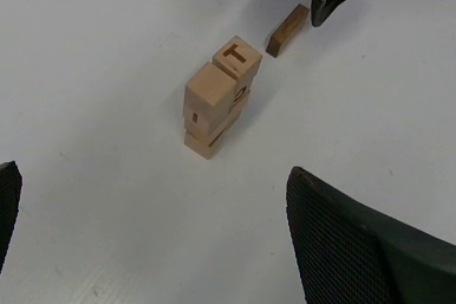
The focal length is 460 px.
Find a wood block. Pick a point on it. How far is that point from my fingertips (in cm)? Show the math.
Where the fingertips would meet: pixel (149, 175), depth ≈ 14.9 cm
Wood block: pixel (294, 21), depth ≈ 50.5 cm
Forward = object depth − fingertip depth = 50.5 − 14.9 = 35.6 cm
Right of the fingertips ≈ 14.4 cm
Down from the fingertips ≈ -12.5 cm
Distance = √(forward² + right² + down²) = √(35.6² + 14.4² + (-12.5)²) = 40.4 cm
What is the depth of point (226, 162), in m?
0.462
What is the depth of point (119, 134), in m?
0.474
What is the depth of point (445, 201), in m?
0.447
